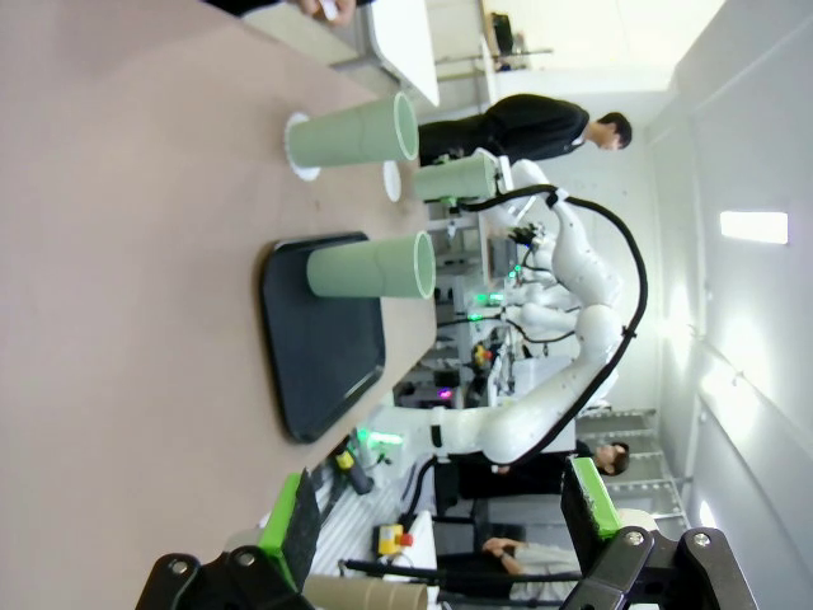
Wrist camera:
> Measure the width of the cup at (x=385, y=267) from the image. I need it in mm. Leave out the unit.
71
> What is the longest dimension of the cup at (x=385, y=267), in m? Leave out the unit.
0.175
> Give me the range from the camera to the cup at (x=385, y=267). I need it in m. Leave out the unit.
0.574
